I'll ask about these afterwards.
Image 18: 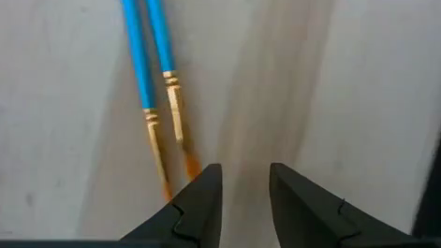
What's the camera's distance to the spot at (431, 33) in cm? 13.0 cm
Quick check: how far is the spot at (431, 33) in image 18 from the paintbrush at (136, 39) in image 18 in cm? 12.4 cm
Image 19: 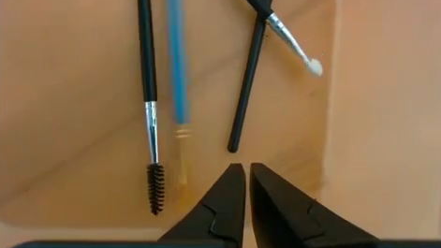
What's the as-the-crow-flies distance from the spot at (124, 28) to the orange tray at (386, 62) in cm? 14.6 cm
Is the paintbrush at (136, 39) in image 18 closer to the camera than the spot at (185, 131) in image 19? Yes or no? yes
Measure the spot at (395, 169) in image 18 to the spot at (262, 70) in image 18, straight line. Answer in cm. 7.5 cm
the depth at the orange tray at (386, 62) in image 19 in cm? 17.5 cm
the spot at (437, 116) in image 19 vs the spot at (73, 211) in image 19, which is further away the spot at (437, 116) in image 19
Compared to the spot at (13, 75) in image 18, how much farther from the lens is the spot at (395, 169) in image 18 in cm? 3.1 cm
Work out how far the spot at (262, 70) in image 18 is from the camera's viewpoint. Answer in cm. 11.9 cm
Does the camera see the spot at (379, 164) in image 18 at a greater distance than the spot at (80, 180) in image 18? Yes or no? yes
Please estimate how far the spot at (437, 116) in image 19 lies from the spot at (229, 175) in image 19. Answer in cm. 16.0 cm
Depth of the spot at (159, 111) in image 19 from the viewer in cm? 15.2 cm
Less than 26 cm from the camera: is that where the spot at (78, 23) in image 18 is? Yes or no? yes
